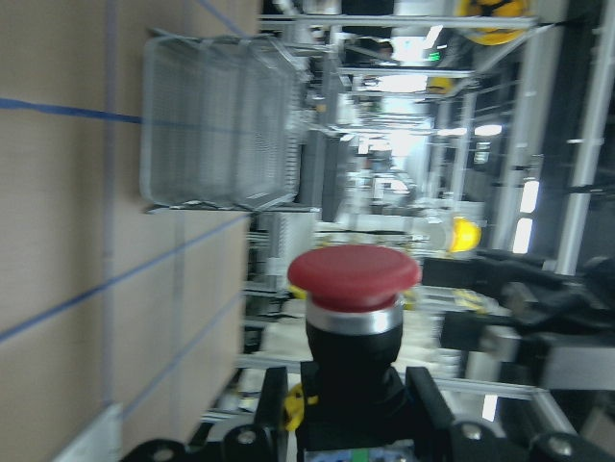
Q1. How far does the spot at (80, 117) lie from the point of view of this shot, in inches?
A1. 26.2 inches.

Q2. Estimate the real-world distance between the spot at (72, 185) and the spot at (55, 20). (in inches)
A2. 8.9 inches.

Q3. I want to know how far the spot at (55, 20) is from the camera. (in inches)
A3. 23.3 inches.

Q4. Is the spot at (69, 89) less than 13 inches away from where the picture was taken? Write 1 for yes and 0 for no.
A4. 0

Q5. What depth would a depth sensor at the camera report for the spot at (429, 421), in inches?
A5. 4.8 inches.

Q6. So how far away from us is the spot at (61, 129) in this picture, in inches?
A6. 24.9 inches.

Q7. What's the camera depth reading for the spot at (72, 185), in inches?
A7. 26.4 inches.

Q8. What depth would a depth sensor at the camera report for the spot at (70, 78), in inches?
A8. 25.0 inches.

